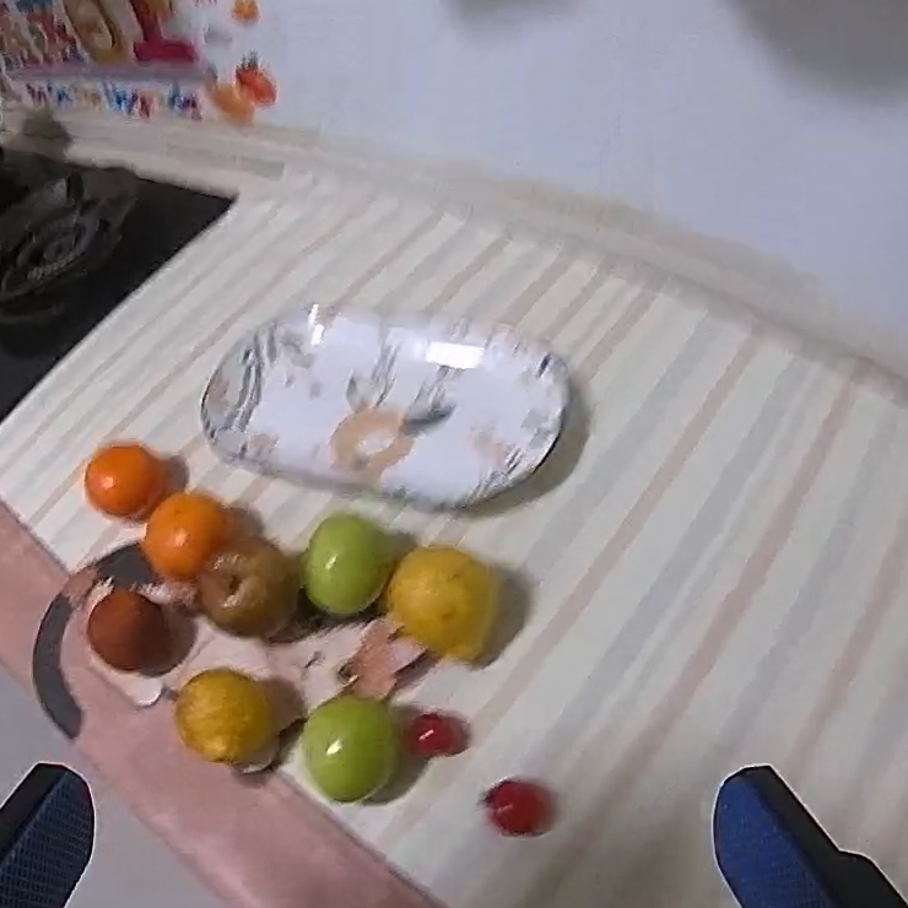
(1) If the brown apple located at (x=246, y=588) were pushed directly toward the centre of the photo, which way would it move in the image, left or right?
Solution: Right
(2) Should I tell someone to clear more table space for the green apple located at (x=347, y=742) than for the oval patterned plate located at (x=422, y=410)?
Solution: No
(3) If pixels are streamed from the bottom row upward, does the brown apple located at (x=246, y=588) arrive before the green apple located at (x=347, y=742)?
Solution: No
